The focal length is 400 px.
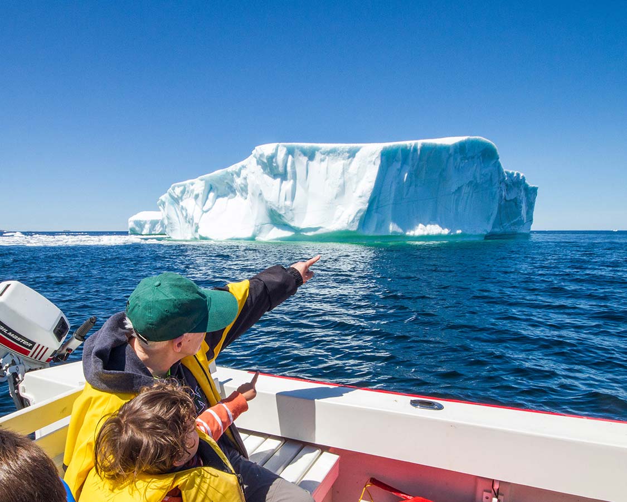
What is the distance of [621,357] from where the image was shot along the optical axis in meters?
4.82

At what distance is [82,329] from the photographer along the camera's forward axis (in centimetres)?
231

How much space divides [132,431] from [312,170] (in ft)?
76.5

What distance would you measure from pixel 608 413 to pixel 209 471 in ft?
12.9

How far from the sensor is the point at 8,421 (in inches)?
48.6

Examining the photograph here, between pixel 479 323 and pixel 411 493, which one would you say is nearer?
pixel 411 493

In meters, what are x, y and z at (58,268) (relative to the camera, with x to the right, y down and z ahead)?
(-9.64, 0.66, 15.10)

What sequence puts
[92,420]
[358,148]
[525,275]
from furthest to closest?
[358,148]
[525,275]
[92,420]

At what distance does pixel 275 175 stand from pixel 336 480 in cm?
2288

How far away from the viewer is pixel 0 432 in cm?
47

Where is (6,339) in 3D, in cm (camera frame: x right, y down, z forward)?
(-161, 47, 210)

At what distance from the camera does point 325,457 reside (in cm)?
166

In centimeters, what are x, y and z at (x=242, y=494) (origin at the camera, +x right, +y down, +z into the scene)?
(-17, 56, 93)

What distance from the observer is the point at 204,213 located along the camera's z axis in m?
29.9

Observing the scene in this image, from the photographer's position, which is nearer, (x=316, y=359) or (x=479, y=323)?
(x=316, y=359)

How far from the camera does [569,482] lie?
132cm

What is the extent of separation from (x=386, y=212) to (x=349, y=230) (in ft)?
7.72

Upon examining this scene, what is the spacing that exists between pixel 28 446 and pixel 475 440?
1.38m

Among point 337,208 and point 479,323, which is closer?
point 479,323

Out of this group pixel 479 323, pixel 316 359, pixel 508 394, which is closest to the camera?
pixel 508 394

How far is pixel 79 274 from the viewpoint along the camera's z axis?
1327 cm

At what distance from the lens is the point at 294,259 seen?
49.1ft

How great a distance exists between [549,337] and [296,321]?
3.70 meters
